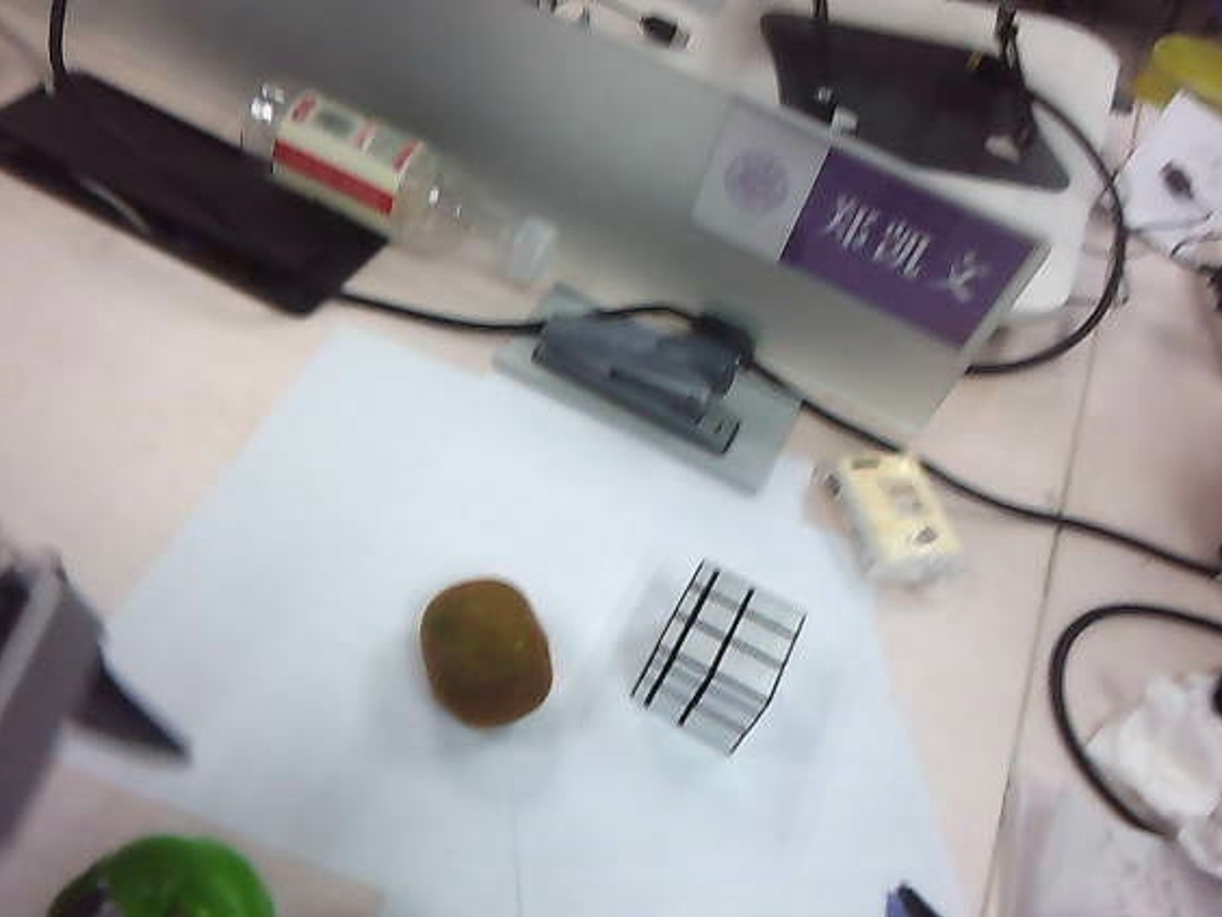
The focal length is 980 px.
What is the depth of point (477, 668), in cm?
44.4
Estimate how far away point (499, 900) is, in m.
0.43
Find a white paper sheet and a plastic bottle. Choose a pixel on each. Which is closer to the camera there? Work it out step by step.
White paper sheet: at (622, 879), depth ≈ 44.6 cm
Plastic bottle: at (334, 152), depth ≈ 61.6 cm
Comparison: 44.6 < 61.6
Closer to the camera: white paper sheet
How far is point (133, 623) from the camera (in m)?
0.47
